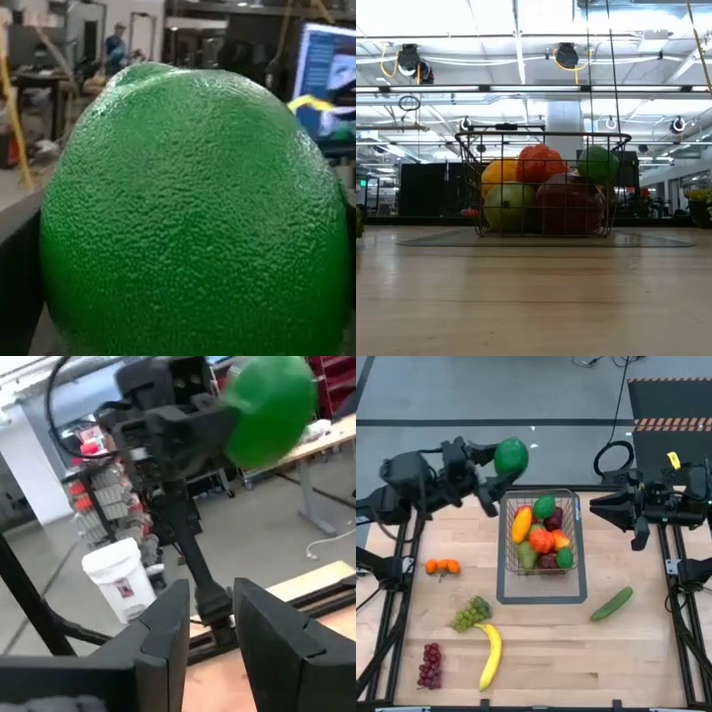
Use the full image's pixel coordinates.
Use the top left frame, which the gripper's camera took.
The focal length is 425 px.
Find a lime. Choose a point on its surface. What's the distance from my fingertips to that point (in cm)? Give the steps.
Where the fingertips would meet: pixel (190, 213), depth ≈ 11.0 cm
Lime: pixel (195, 225), depth ≈ 7.6 cm
Forward = object depth − fingertip depth = 7.6 − 11.0 = -3.4 cm
Right of the fingertips ≈ -0.2 cm
Down from the fingertips ≈ -0.3 cm
Total distance = √(forward² + right² + down²) = √((-3.4)² + (-0.2)² + (-0.3)²) = 3.4 cm
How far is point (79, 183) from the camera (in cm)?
8.4
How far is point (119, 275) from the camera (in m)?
0.08
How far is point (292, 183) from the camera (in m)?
0.08
